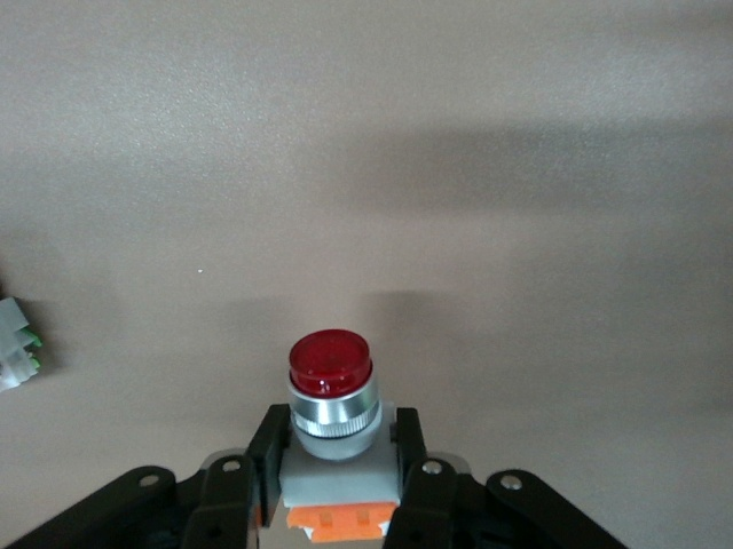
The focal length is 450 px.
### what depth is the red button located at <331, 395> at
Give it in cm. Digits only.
12.4

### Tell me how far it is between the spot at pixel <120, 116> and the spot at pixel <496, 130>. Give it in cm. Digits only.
14.4

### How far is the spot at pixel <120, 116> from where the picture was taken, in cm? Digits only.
16.8

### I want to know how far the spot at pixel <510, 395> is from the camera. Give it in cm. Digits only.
20.3

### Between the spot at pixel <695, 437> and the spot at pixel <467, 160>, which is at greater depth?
spot at pixel <695, 437>

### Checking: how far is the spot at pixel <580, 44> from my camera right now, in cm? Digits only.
16.1

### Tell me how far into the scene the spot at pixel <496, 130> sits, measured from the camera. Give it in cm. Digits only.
17.0

